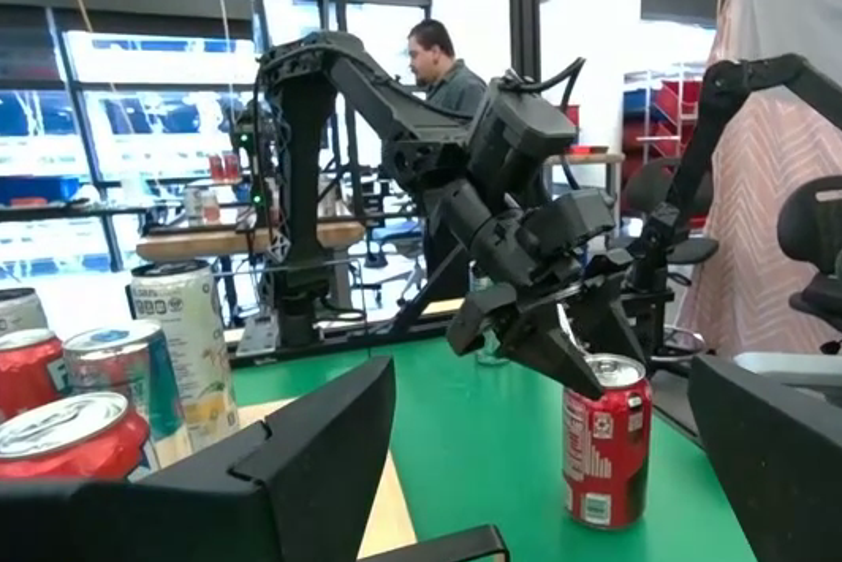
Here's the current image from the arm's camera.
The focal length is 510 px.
If this photo were mirrored left-to-right, would the tall white can located at [176, 299] appear on the left or right of the red can located at [608, 425]?
Answer:
Right.
To correct an aim that landed on the tall white can located at [176, 299] when the red can located at [608, 425] was the target, which way in the image should it move, right or left?
Answer:
Right.
